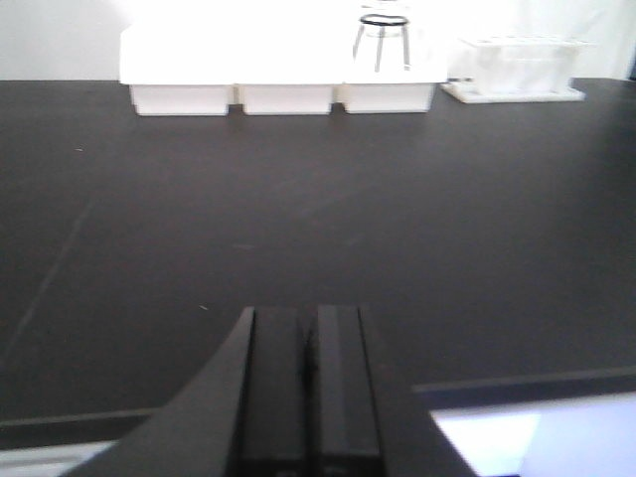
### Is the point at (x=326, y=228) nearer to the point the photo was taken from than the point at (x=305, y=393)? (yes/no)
no

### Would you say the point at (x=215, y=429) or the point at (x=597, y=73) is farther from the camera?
point at (x=597, y=73)

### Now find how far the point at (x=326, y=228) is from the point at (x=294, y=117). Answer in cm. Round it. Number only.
32

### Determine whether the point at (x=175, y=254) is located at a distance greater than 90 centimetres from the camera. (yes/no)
no

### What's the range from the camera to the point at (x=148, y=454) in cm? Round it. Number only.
7

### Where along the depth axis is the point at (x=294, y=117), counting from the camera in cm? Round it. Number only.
73

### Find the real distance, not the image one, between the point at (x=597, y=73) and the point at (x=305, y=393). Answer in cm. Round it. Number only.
113

